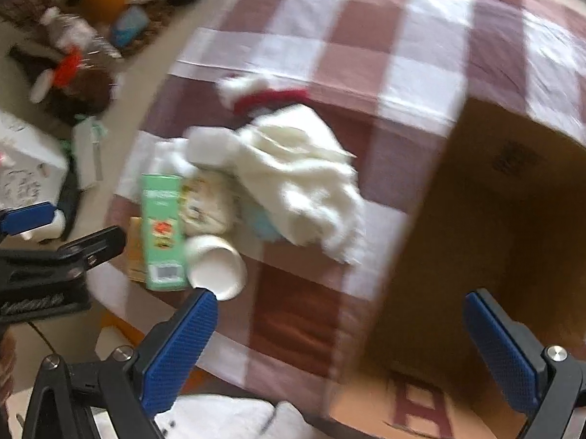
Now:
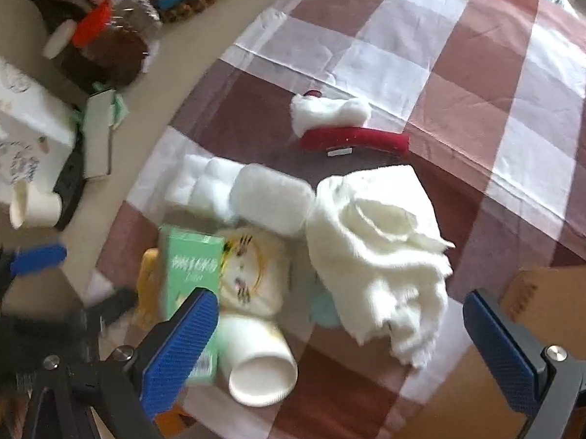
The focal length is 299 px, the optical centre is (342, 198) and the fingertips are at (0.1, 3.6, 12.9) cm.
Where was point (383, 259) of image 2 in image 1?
[289, 167]
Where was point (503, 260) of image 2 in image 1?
[407, 163]
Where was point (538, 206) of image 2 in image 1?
[430, 116]
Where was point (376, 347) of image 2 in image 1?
[314, 251]
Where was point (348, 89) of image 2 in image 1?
[263, 71]
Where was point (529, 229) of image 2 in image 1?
[425, 135]
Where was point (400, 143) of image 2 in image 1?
[299, 94]
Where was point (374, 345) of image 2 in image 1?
[312, 250]
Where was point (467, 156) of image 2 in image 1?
[360, 93]
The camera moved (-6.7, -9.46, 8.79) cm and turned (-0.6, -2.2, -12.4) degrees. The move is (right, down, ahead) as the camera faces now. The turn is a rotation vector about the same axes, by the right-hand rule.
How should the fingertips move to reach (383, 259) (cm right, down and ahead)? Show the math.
In image 1: (289, 167)
Lens distortion: small
Without the rotation = (289, 167) rotated by (0.6, 2.2, 12.4) degrees = (309, 155)
Disparity in y = 155 − 259 = -104 px
Pixels from centre = 155 − 198 = -43 px
Depth = (focal length × move down − pixels from centre × move ahead) / disparity = (299 × (-9.46) − (-43) × 8.79) / (-104) = (-2828.54 − (-377.97)) / (-104) = -2450.57 / (-104) = 23.6 cm
Right of the camera ≈ 3.3 cm
Down from the camera ≈ 5.0 cm
From the fingertips = (right, down, depth) − fingertips = (3.3, 5.0, 23.6) − (0.1, 3.6, 12.9) = (3.2, 1.4, 10.7) cm
Would closing now pinch that exact spot? no
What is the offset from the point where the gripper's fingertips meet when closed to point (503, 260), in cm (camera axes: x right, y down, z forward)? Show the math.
In image 1: (407, 163)
Lens distortion: too large to triangulate
Estimated depth ≈ 28.4 cm
Right of the camera ≈ 17.3 cm
Down from the camera ≈ 6.7 cm
From the fingertips = (right, down, depth) − fingertips = (17.3, 6.7, 28.4) − (0.1, 3.6, 12.9) = (17.2, 3.1, 15.5) cm
Would closing now pinch that exact spot? no
